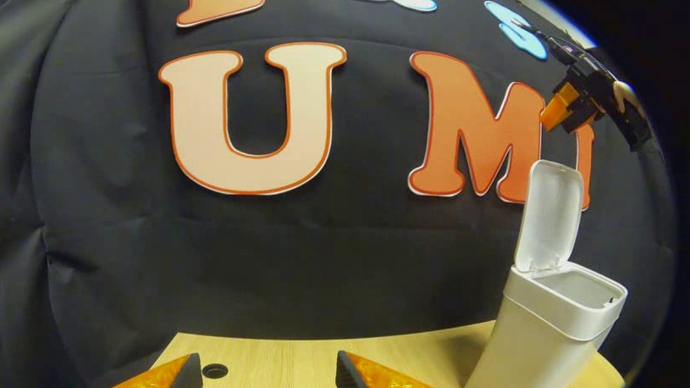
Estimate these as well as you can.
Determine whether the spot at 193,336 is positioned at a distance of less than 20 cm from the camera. No.
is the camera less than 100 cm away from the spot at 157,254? Yes.
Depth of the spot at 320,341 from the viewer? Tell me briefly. About 51.9 cm from the camera.
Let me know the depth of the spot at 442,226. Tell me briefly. 49.8 cm, roughly.
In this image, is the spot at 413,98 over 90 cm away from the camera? No.
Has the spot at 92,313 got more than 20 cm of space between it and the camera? Yes.
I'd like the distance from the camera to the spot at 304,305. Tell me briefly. Roughly 48.8 cm.
